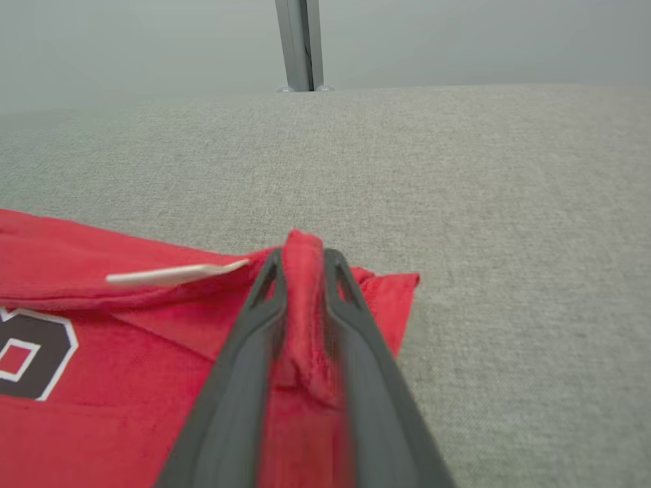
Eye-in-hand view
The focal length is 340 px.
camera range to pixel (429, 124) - 24 centimetres.
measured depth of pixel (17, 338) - 13 centimetres.
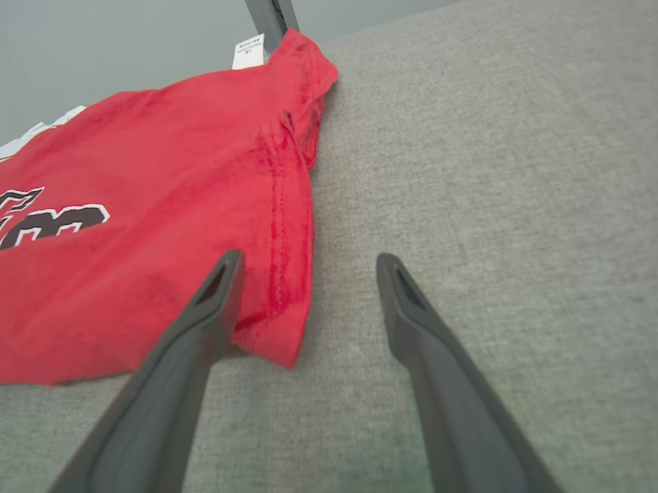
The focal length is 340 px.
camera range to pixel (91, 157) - 23 centimetres.
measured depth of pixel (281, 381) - 11 centimetres.
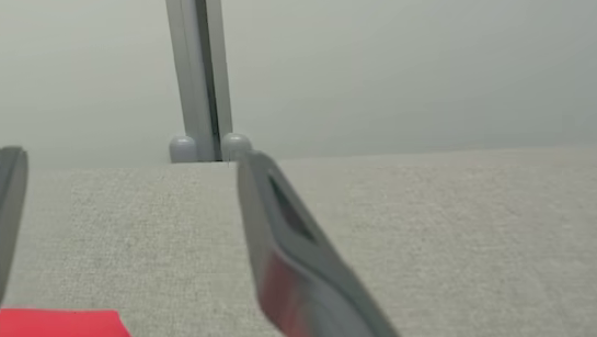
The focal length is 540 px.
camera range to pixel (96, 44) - 64 centimetres.
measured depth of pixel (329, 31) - 65 centimetres.
